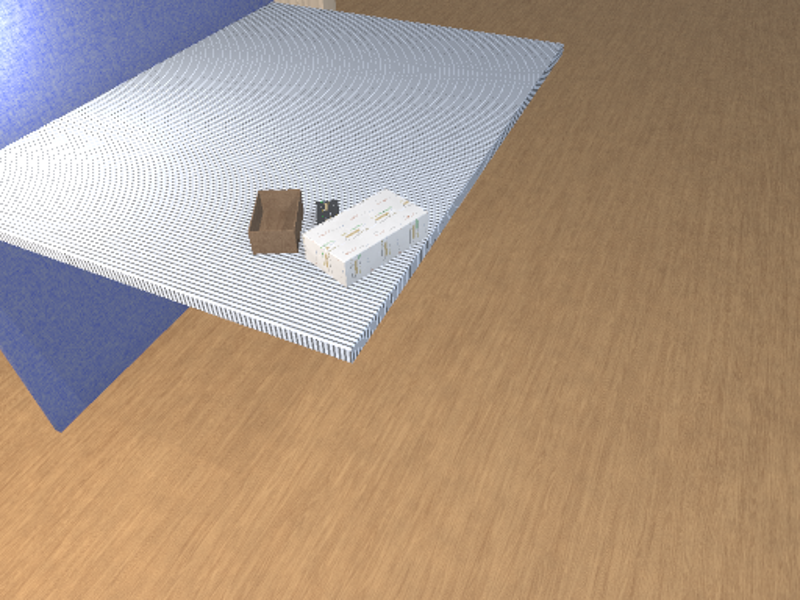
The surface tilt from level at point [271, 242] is 90 deg.
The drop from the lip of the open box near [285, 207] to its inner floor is 0.04 meters.
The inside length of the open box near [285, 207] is 0.12 meters.
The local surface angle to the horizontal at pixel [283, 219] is 1 deg.
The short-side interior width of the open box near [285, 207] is 0.07 meters.
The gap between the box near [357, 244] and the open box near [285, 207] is 0.02 meters.
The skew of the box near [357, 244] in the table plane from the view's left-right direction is 45 deg.
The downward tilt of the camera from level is 43 deg.
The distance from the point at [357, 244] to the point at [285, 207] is 0.22 meters.
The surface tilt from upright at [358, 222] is 90 deg.
